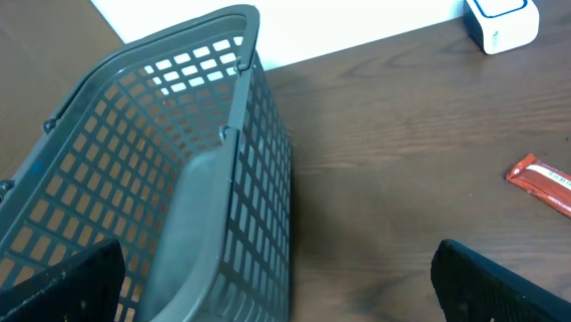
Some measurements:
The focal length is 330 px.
Ignoring sideways offset, the reddish packet at (565, 193) is ahead of the fingertips along the approach axis by 24.5 cm.
The off-center distance of the reddish packet at (565, 193) from the gripper centerline is 34.4 cm right.
